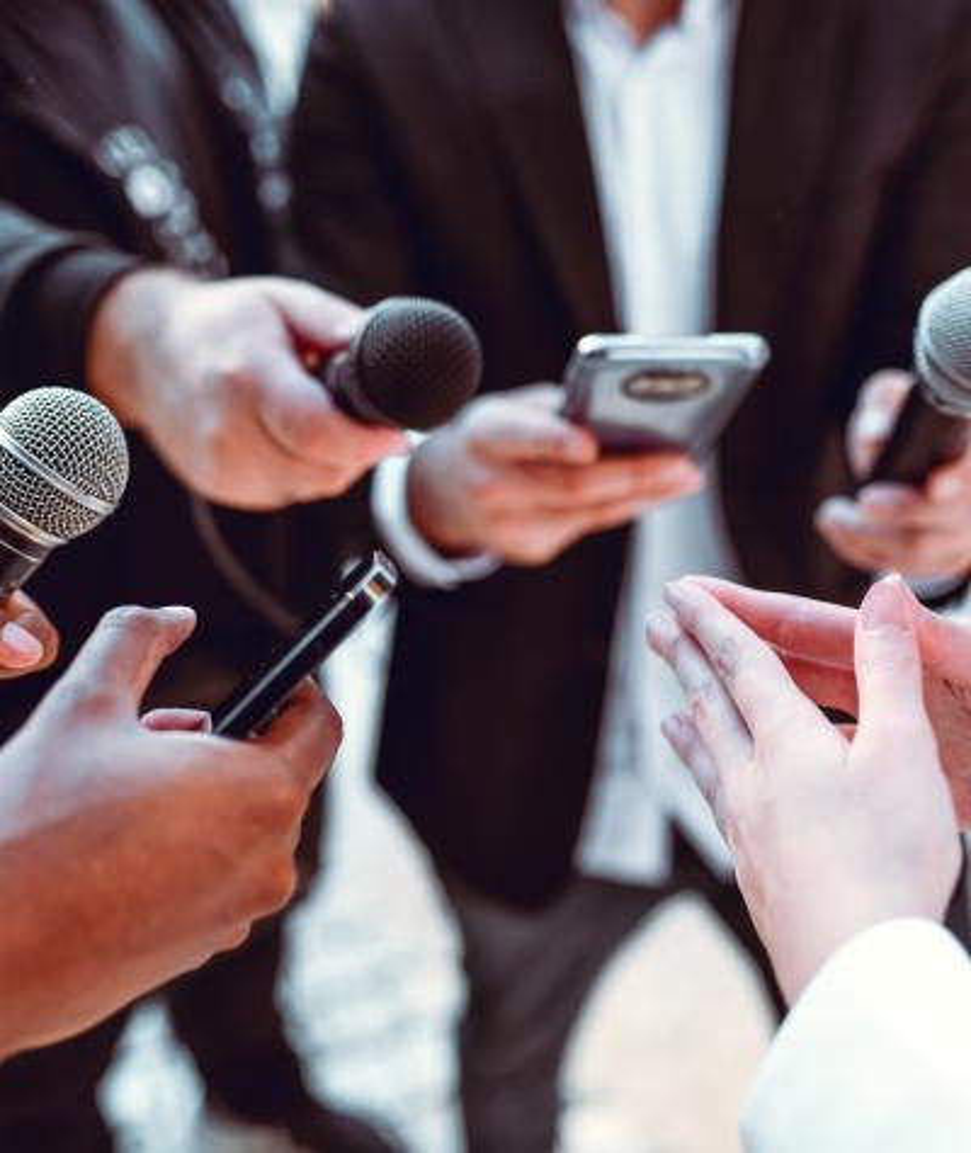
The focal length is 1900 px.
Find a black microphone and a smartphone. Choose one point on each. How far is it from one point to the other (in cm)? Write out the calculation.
Black microphone: pixel (406, 365), depth ≈ 74.2 cm
Smartphone: pixel (661, 389), depth ≈ 84.3 cm
Gap in the image plane ≈ 10.9 cm
Depth gap = 84.3 − 74.2 = 10.1 cm
Straight-line distance = √(gap in the image plane² + depth gap²) = √(10.9² + 10.1²) = 14.9 cm
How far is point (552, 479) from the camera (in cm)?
92.9
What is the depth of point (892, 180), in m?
0.971
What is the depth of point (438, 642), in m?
1.120
